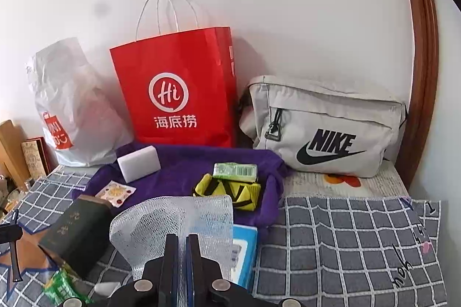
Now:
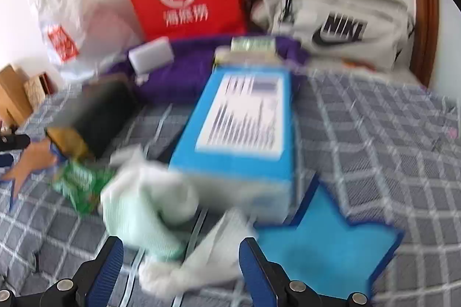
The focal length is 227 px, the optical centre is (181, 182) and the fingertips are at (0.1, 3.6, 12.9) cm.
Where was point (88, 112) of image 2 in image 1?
[75, 241]
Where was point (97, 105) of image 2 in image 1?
[83, 233]
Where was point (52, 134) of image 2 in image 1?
[43, 248]
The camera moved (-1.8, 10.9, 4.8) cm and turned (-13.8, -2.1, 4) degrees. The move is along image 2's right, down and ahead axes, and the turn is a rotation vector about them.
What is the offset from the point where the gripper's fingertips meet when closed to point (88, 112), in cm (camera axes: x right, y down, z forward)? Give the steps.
Same point in image 1: (75, 241)
Lens distortion: too large to triangulate
Estimated depth ≈ 25.1 cm
Right of the camera ≈ -11.4 cm
Down from the camera ≈ -8.6 cm
Offset = (right, down, depth) − fingertips = (-11.4, -8.6, 25.1) − (0.1, 3.6, 12.9) = (-11.5, -12.2, 12.2) cm
Is that point where the fingertips would close? no
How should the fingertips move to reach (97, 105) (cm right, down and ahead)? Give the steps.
Same point in image 1: (83, 233)
Lens distortion: too large to triangulate
Estimated depth ≈ 26.0 cm
Right of the camera ≈ -10.6 cm
Down from the camera ≈ -9.8 cm
Offset = (right, down, depth) − fingertips = (-10.6, -9.8, 26.0) − (0.1, 3.6, 12.9) = (-10.7, -13.4, 13.1) cm
Is that point where the fingertips would close? no
